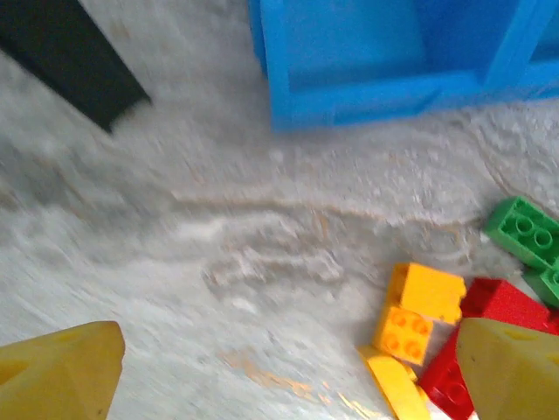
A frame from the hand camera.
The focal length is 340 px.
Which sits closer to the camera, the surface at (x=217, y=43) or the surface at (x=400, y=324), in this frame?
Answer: The surface at (x=400, y=324) is nearer.
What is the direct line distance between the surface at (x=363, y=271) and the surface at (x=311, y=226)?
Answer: They're about 52 mm apart.
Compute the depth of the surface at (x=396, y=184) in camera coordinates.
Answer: Its depth is about 270 mm.
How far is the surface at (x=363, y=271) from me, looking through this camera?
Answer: The depth is 260 mm.
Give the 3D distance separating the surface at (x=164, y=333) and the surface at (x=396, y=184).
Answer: Roughly 209 mm.
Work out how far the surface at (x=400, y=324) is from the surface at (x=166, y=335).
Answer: I get 166 mm.
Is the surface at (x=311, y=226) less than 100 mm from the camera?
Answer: no
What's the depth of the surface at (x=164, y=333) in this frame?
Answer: Roughly 248 mm from the viewpoint.
